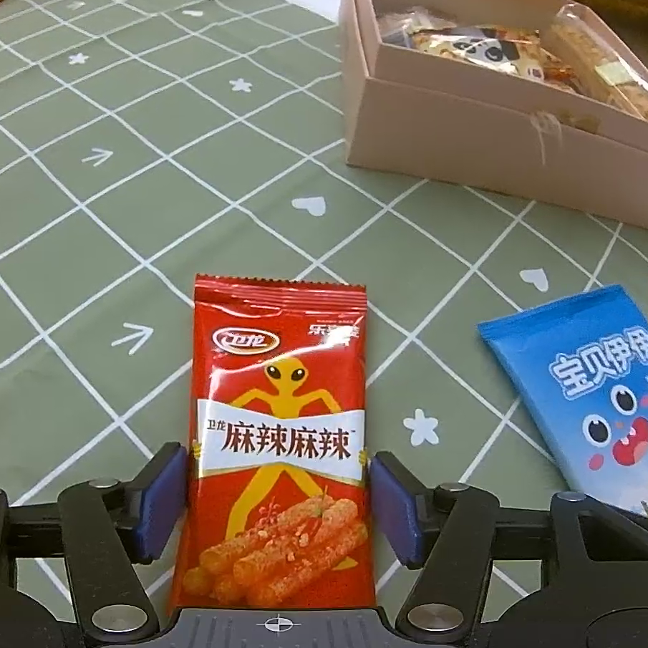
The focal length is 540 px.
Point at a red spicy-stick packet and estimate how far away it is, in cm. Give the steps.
Pixel: (276, 495)
Edge pixels: (192, 441), (364, 443)
Size in pixels = √((364 - 192)² + (443 - 441)²) = 172 px
True size ≈ 5.0 cm
Depth = focal length · true size / size in pixels = 540 · 5.0 / 172 = 15.7 cm
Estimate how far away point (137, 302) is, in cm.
19.6
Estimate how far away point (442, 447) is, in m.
0.176
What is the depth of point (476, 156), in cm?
23.4
